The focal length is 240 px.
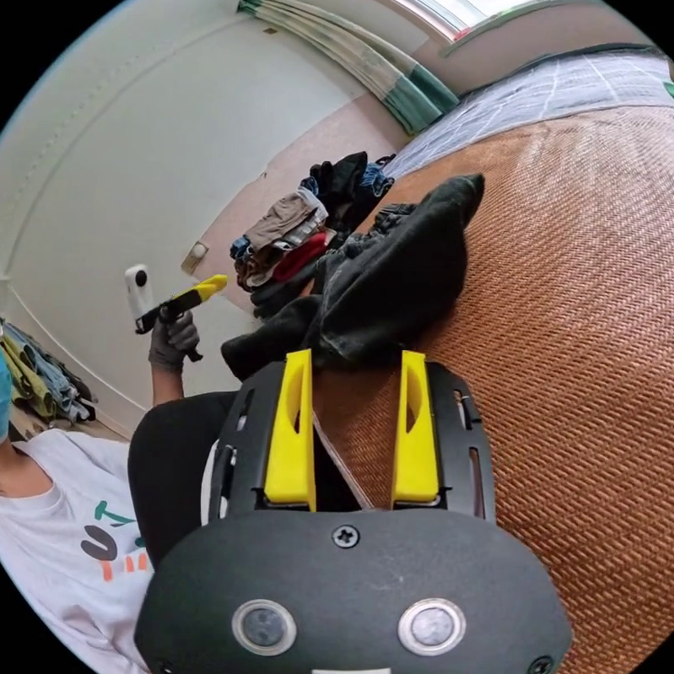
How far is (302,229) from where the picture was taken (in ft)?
2.204

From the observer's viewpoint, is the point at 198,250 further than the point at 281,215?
Yes

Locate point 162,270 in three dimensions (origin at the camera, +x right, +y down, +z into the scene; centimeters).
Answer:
(-121.9, -47.6, 138.0)

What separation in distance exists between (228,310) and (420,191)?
4.753 ft

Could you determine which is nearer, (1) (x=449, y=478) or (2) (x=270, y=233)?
(1) (x=449, y=478)

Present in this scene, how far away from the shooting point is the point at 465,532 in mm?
38

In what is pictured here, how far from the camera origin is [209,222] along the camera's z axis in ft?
4.611

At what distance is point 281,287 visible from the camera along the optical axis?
0.789m

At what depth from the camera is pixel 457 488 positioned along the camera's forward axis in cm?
5.4

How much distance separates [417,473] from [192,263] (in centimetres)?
179.7

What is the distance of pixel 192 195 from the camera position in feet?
4.329

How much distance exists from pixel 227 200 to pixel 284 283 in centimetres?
114.1

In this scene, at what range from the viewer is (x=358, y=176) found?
703mm

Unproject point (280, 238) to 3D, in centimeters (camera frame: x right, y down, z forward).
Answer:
(-17.1, -29.2, 66.5)

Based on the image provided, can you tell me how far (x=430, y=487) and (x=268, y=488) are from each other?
0.048 m

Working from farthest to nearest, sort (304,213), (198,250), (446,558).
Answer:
(198,250), (304,213), (446,558)

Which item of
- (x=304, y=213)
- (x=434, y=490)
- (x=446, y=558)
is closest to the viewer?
(x=446, y=558)

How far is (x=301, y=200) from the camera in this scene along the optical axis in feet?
2.188

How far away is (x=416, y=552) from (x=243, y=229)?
1.777 meters

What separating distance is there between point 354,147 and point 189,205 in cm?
128.5

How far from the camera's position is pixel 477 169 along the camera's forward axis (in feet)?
1.041

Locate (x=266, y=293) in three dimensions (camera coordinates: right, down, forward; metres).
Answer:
(-0.242, -0.149, 0.798)
